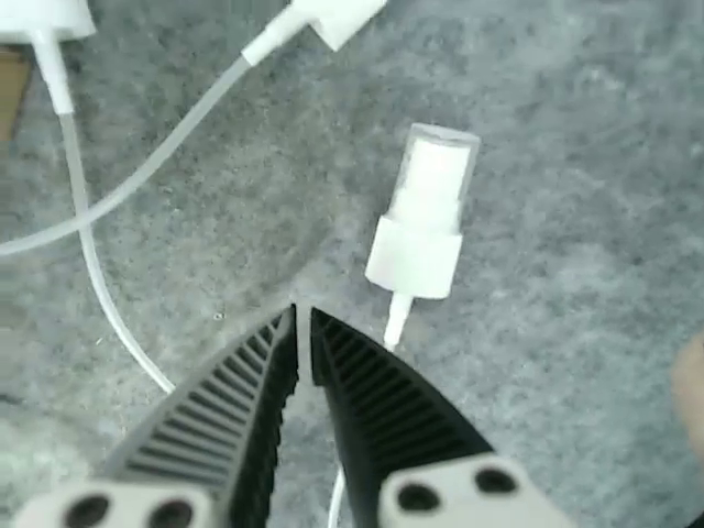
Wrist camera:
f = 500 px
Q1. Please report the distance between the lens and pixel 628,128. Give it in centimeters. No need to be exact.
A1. Approximately 13 cm

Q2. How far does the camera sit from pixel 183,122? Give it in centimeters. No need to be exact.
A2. Approximately 13 cm

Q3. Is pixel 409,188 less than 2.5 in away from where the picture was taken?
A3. No

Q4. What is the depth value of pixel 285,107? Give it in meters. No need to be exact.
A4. Approximately 0.13 m

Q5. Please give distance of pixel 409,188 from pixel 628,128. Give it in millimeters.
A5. Approximately 58 mm

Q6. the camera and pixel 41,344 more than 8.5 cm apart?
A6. Yes

